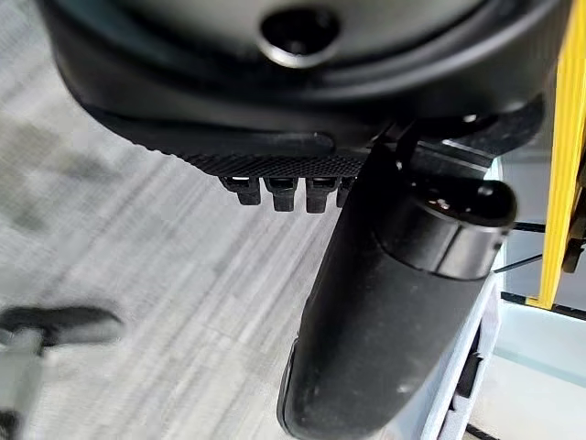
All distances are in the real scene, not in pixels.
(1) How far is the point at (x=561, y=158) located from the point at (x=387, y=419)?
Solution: 938 mm
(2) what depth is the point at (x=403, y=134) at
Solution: 59 mm
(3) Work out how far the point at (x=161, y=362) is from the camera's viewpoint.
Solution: 633 mm
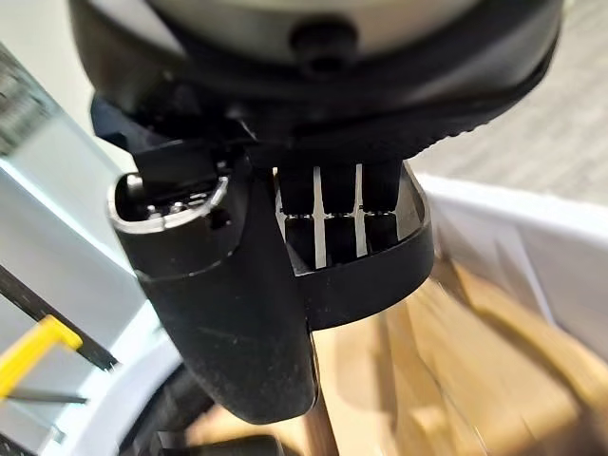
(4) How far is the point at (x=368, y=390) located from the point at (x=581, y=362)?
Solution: 136 mm
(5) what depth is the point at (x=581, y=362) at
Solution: 166 mm
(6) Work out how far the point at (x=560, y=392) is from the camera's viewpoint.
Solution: 165 mm
